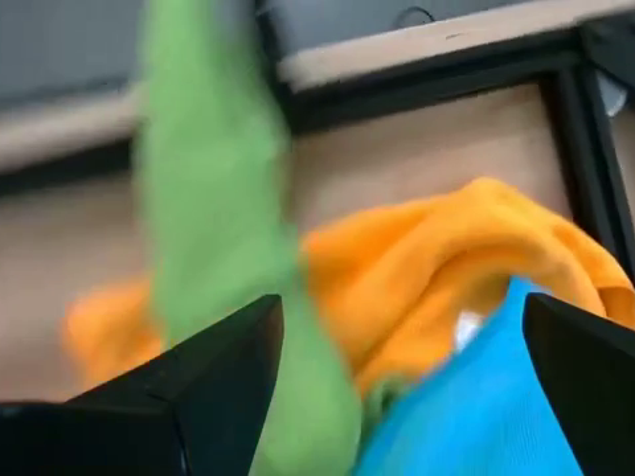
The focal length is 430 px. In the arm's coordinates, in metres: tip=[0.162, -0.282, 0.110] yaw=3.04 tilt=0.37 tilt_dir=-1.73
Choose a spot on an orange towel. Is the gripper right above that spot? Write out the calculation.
Orange towel: at (412, 263)
Going straight down, the gripper lands at: (385, 279)
Error right in the picture ≈ 0.013 m
Error up in the picture ≈ 0.007 m
Picture right, in the arm's axes = (cos(yaw), sin(yaw)) = (cos(3.04), sin(3.04)) = (-0.995, 0.101)
Picture up, in the arm's axes = (-sin(yaw), cos(yaw)) = (-0.101, -0.995)
Move = error right × picture right + error up × picture up = 0.013 × (-0.995, 0.101) + 0.007 × (-0.101, -0.995) = (-0.014, -0.006) m
Goal = tip + move = (0.162, -0.282) + (-0.014, -0.006) = (0.148, -0.288) m
Distance to move = √((-0.014)² + (-0.006)²) = 0.015 m
Lined up (within 0.02 m)? 0.015 < 0.02, so yes
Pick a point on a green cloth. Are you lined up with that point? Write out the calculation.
Green cloth: at (224, 246)
Going straight down, the gripper lands at: (385, 279)
Error right in the picture ≈ -0.069 m
Error up in the picture ≈ 0.016 m
Picture right, in the arm's axes = (cos(yaw), sin(yaw)) = (cos(3.04), sin(3.04)) = (-0.995, 0.101)
Picture up, in the arm's axes = (-sin(yaw), cos(yaw)) = (-0.101, -0.995)
Move = error right × picture right + error up × picture up = -0.069 × (-0.995, 0.101) + 0.016 × (-0.101, -0.995) = (0.067, -0.023) m
Goal = tip + move = (0.162, -0.282) + (0.067, -0.023) = (0.229, -0.305) m
Distance to move = √(0.067² + (-0.023)²) = 0.071 m
Lined up (within 0.02 m)? 0.071 ≥ 0.02, so no
